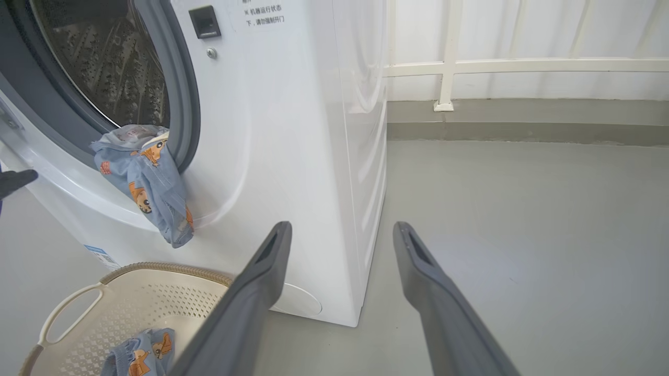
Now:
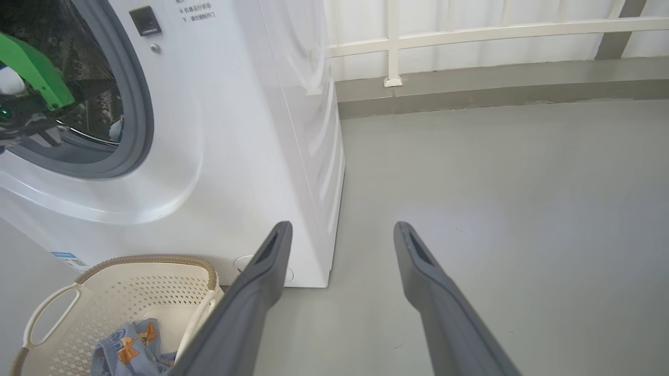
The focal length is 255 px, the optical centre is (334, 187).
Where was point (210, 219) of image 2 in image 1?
[243, 238]
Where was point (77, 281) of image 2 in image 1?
[102, 281]
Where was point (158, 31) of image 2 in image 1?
[217, 35]
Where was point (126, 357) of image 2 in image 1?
[136, 373]
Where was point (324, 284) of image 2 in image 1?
[354, 323]
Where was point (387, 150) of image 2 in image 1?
[431, 179]
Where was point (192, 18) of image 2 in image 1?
[258, 21]
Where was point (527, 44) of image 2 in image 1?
[595, 78]
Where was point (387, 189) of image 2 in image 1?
[430, 222]
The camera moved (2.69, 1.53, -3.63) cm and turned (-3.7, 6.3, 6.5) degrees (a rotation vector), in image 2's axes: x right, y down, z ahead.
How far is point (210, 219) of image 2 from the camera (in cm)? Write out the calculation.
Same point in image 1: (243, 238)
Lens distortion: small
Without the rotation = (243, 238) rotated by (3.7, -6.3, -6.5) degrees = (217, 235)
Disparity in y = 235 - 219 = 16 px
Pixels from centre = 235 - 187 = 48 px
Depth = (focal length * move down - pixels from centre * move ahead) / disparity = (255 * 1.53 - 48 * (-3.63)) / 16 = (390.15 - (-174.24)) / 16 = 564.39 / 16 = 35.3 cm
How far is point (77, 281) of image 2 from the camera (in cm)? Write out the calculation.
Same point in image 1: (102, 281)
Lens distortion: too large to triangulate
Estimated depth ≈ 40.3 cm
